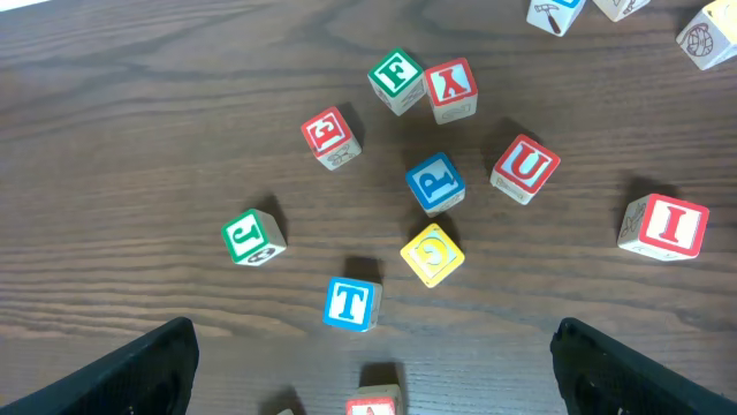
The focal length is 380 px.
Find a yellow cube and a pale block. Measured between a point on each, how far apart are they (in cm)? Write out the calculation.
Yellow cube: pixel (433, 255), depth ~ 23.3 cm
Pale block: pixel (251, 234), depth ~ 26.3 cm
Gap in the image plane ~ 12.3 cm
Depth gap = 26.3 - 23.3 = 3.0 cm
Total distance = sqrt(gap in the image plane**2 + depth gap**2) = sqrt(12.3**2 + 3.0**2) = 12.7 cm
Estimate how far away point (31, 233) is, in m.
0.346
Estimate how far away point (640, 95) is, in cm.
25.3
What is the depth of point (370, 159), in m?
0.287
